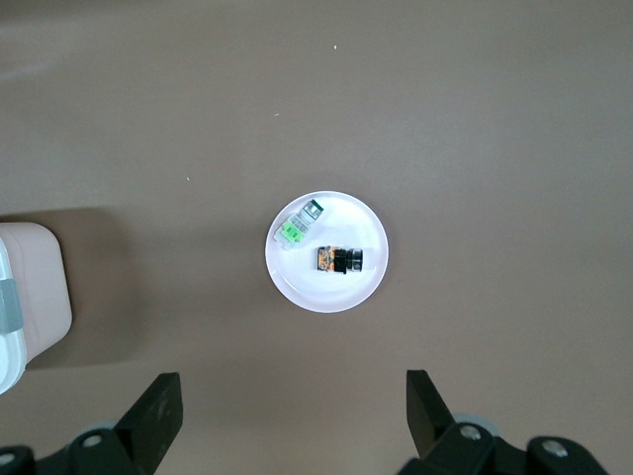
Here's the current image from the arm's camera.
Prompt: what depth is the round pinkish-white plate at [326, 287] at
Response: 0.599 meters

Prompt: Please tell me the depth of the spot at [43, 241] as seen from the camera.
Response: 0.565 meters

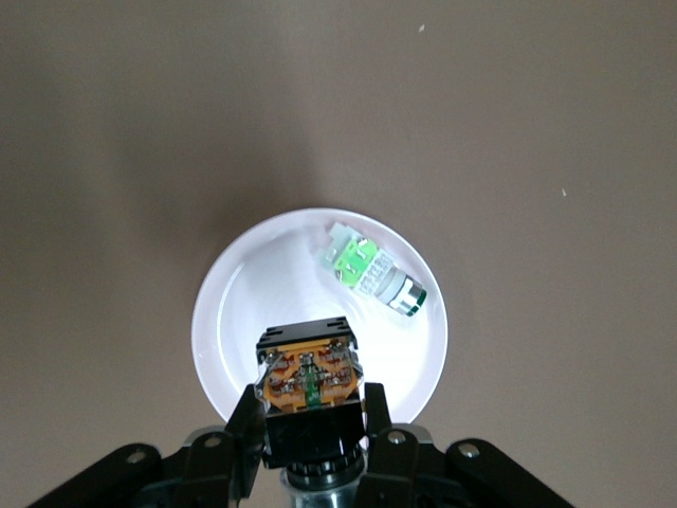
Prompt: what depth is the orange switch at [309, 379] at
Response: 0.139 meters

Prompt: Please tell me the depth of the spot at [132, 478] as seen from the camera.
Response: 0.100 meters

